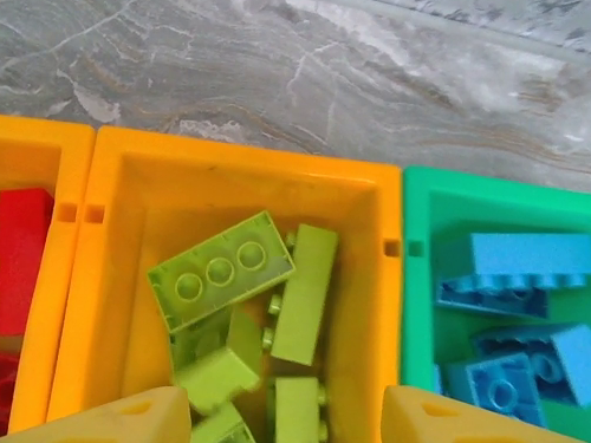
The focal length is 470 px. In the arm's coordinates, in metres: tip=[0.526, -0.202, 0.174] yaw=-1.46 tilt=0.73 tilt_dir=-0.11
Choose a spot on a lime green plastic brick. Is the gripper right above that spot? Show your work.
Lime green plastic brick: pixel (245, 260)
Spot straight below the gripper: (240, 387)
Offset right in the picture ≈ 0.002 m
Offset up in the picture ≈ 0.055 m
Picture right, in the arm's axes = (cos(yaw), sin(yaw)) = (cos(-1.46), sin(-1.46)) = (0.111, -0.994)
Picture up, in the arm's axes = (-sin(yaw), cos(yaw)) = (0.994, 0.111)
Move = offset right × picture right + offset up × picture up = 0.002 × (0.111, -0.994) + 0.055 × (0.994, 0.111) = (0.055, 0.004) m
Goal = tip + move = (0.526, -0.202) + (0.055, 0.004) = (0.581, -0.198) m
Length of the move = √(0.055² + 0.004²) = 0.055 m
Lined up (within 0.02 m)? 0.055 ≥ 0.02, so no
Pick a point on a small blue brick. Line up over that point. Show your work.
Small blue brick: pixel (573, 376)
Spot straight below the gripper: (240, 387)
Offset right in the picture ≈ 0.138 m
Offset up in the picture ≈ 0.003 m
Picture right, in the arm's axes = (cos(yaw), sin(yaw)) = (cos(-1.46), sin(-1.46)) = (0.111, -0.994)
Picture up, in the arm's axes = (-sin(yaw), cos(yaw)) = (0.994, 0.111)
Move = offset right × picture right + offset up × picture up = 0.138 × (0.111, -0.994) + 0.003 × (0.994, 0.111) = (0.018, -0.137) m
Goal = tip + move = (0.526, -0.202) + (0.018, -0.137) = (0.544, -0.339) m
Length of the move = √(0.018² + (-0.137)²) = 0.138 m
Lined up before moving (within 0.02 m)? 0.138 ≥ 0.02, so no
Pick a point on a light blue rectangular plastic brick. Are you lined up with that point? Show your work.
Light blue rectangular plastic brick: pixel (481, 261)
Spot straight below the gripper: (240, 387)
Offset right in the picture ≈ 0.105 m
Offset up in the picture ≈ 0.053 m
Picture right, in the arm's axes = (cos(yaw), sin(yaw)) = (cos(-1.46), sin(-1.46)) = (0.111, -0.994)
Picture up, in the arm's axes = (-sin(yaw), cos(yaw)) = (0.994, 0.111)
Move = offset right × picture right + offset up × picture up = 0.105 × (0.111, -0.994) + 0.053 × (0.994, 0.111) = (0.064, -0.098) m
Goal = tip + move = (0.526, -0.202) + (0.064, -0.098) = (0.590, -0.300) m
Length of the move = √(0.064² + (-0.098)²) = 0.117 m
Lined up (within 0.02 m)? 0.117 ≥ 0.02, so no
